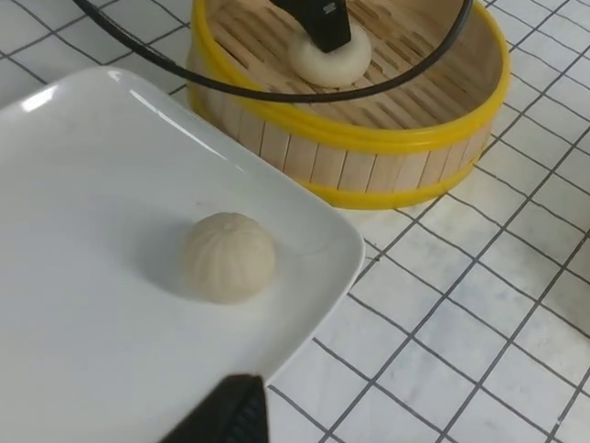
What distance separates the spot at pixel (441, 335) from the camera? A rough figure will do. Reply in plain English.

Somewhere near 0.48 m.

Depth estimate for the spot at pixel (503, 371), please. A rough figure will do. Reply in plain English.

I'd say 0.47 m.

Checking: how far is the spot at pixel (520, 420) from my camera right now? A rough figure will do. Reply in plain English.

0.45 m from the camera.

